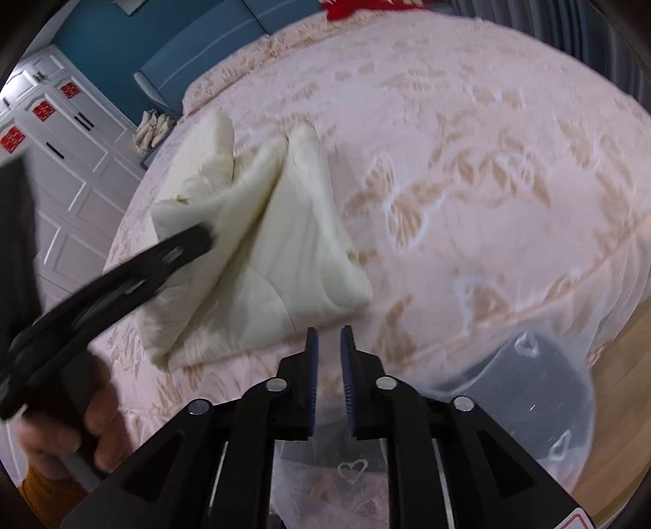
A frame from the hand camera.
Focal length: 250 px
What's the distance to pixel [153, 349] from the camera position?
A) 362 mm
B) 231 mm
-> B)
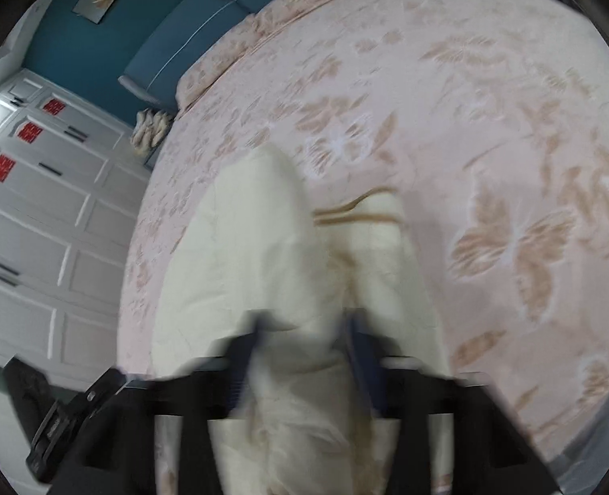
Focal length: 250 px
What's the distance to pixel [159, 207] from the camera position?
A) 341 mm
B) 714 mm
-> B)
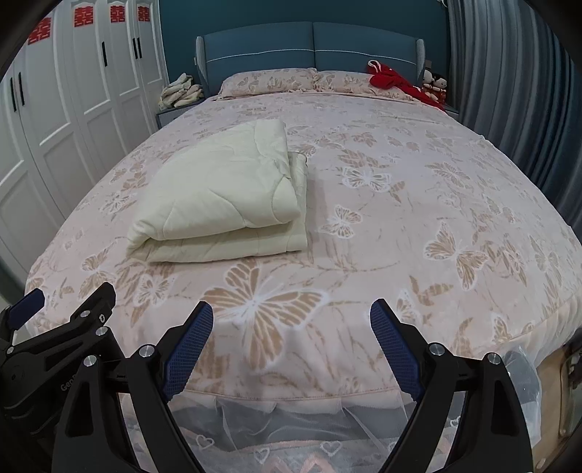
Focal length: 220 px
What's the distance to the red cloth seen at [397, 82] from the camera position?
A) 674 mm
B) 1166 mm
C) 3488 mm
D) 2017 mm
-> B)
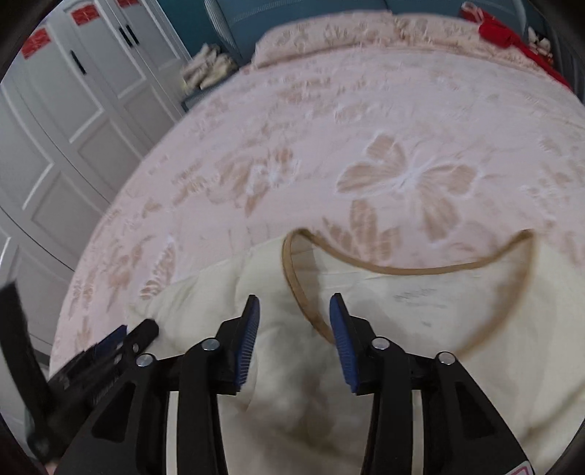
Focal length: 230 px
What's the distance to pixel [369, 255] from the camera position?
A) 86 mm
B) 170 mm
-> B)
